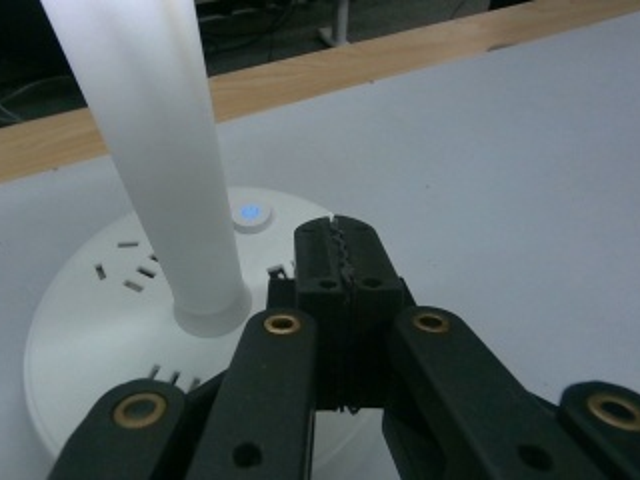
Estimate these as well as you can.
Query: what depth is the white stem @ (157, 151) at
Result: 0.081 m
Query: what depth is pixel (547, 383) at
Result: 0.154 m
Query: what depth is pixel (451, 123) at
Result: 0.258 m
